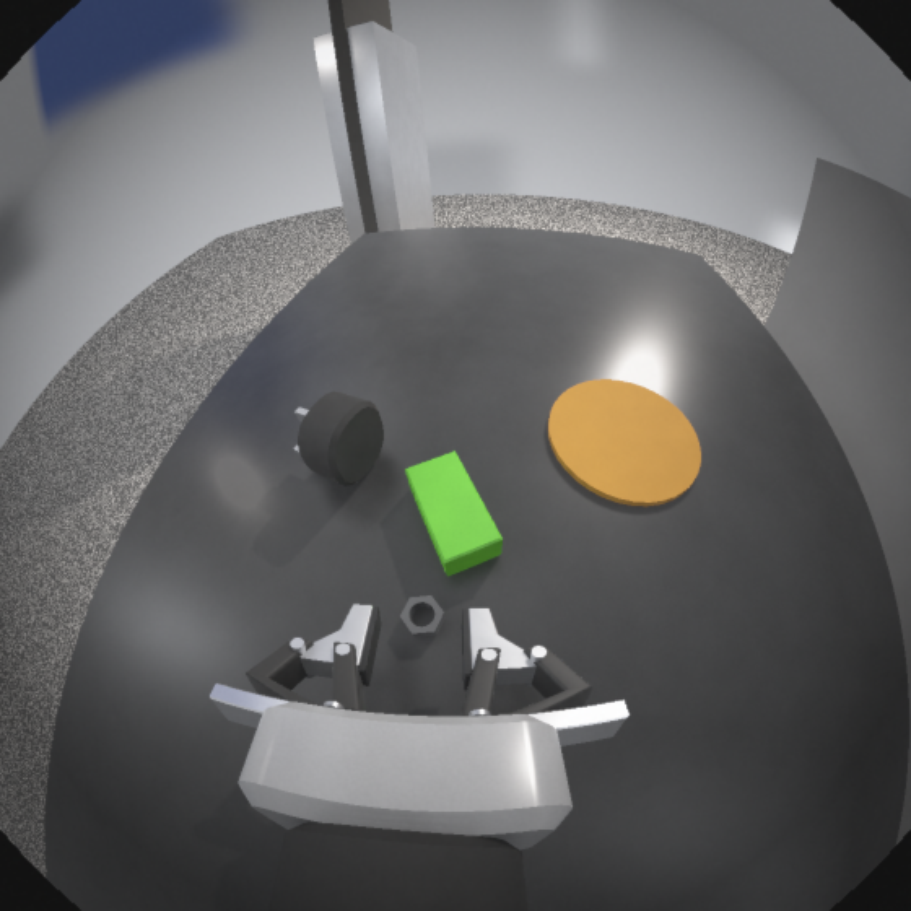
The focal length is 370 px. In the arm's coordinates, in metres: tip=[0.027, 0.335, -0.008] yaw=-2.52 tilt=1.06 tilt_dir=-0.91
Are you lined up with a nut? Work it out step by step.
Nut: at (415, 607)
Going straight down, the gripper lands at: (428, 629)
Offset right in the image ≈ -0.006 m
Offset up in the image ≈ 0.010 m
Image right, in the arm's axes = (cos(yaw), sin(yaw)) = (cos(-2.52), sin(-2.52)) = (-0.813, -0.582)
Image up, in the arm's axes = (-sin(yaw), cos(yaw)) = (0.582, -0.813)
Move = offset right × image right + offset up × image up = -0.006 × (-0.813, -0.582) + 0.010 × (0.582, -0.813) = (0.011, -0.005) m
New position = tip + move = (0.027, 0.335) + (0.011, -0.005) = (0.038, 0.330) m
Length of the move = √(0.011² + (-0.005)²) = 0.012 m
Lined up (within 0.02 m)? 0.012 < 0.02, so yes
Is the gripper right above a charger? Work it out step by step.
Charger: at (340, 436)
Going straight down, the gripper lands at: (428, 629)
Offset right in the image ≈ -0.040 m
Offset up in the image ≈ 0.079 m
Image right, in the arm's axes = (cos(yaw), sin(yaw)) = (cos(-2.52), sin(-2.52)) = (-0.813, -0.582)
Image up, in the arm's axes = (-sin(yaw), cos(yaw)) = (0.582, -0.813)
Move = offset right × image right + offset up × image up = -0.040 × (-0.813, -0.582) + 0.079 × (0.582, -0.813) = (0.078, -0.041) m
New position = tip + move = (0.027, 0.335) + (0.078, -0.041) = (0.105, 0.294) m
Length of the move = √(0.078² + (-0.041)²) = 0.088 m
Lined up (within 0.02 m)? 0.088 ≥ 0.02, so no
